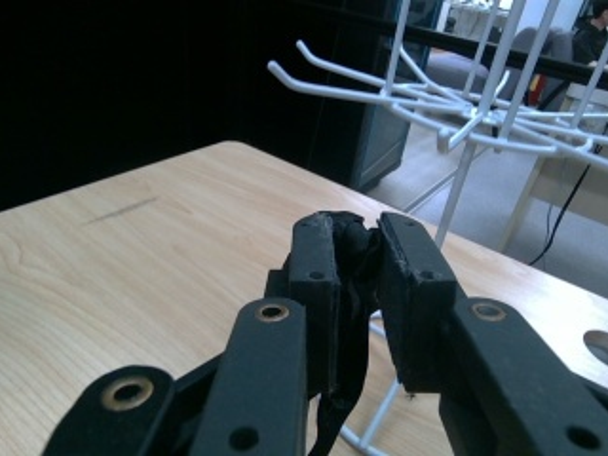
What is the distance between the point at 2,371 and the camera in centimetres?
28.0

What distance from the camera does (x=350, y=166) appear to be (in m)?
1.614

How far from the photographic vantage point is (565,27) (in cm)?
316.5

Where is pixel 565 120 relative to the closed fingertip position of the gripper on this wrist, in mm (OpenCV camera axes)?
(126, -64, 101)

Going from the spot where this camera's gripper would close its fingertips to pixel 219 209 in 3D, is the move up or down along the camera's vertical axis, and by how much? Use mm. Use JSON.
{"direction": "up", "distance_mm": 27}

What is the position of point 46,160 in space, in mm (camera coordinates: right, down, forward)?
(-661, -174, 1086)

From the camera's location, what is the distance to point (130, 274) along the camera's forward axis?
1.219 ft

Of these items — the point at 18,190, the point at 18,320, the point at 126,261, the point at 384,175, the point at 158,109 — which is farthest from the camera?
the point at 384,175

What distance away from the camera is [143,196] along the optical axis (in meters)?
0.483

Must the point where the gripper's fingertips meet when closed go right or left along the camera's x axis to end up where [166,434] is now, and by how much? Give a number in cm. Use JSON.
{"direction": "left", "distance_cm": 3.2}

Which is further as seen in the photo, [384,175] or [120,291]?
[384,175]

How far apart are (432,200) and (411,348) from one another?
203.1cm

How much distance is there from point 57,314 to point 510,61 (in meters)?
1.014

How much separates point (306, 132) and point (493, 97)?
50.19 inches

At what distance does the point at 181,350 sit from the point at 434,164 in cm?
231.0

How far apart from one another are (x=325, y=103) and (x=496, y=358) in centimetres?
139.3

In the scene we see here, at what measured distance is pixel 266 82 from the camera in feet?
4.717

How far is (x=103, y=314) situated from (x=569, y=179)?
4.667 feet

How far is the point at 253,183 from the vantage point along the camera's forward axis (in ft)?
1.779

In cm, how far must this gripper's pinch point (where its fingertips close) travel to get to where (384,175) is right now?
203.1

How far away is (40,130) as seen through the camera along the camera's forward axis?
3.414 feet

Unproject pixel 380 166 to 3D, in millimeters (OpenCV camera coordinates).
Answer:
(366, -293, 1946)

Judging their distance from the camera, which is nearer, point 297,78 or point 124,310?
point 124,310

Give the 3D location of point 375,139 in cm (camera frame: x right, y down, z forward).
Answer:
(30.1, -37.1, 172.7)

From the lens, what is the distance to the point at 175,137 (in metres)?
1.401

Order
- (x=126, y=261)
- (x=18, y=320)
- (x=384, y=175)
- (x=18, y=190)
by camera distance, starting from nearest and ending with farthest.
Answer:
(x=18, y=320) < (x=126, y=261) < (x=18, y=190) < (x=384, y=175)

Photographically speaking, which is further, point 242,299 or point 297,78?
point 297,78
